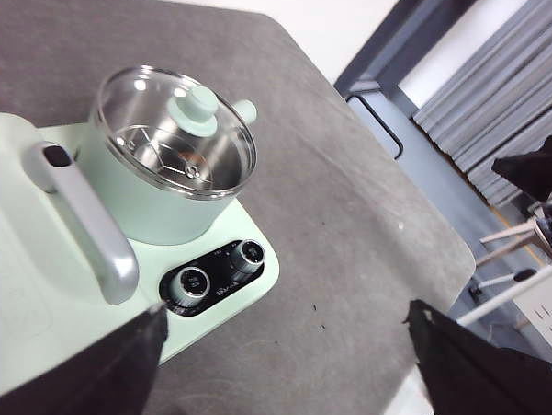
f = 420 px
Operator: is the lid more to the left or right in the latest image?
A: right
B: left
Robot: B: left
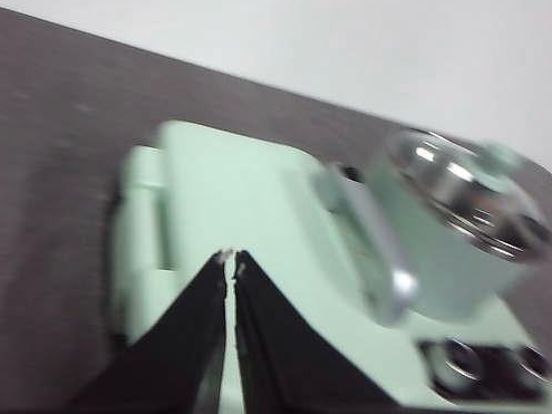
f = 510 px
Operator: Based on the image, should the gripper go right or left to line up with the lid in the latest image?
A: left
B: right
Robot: B: right
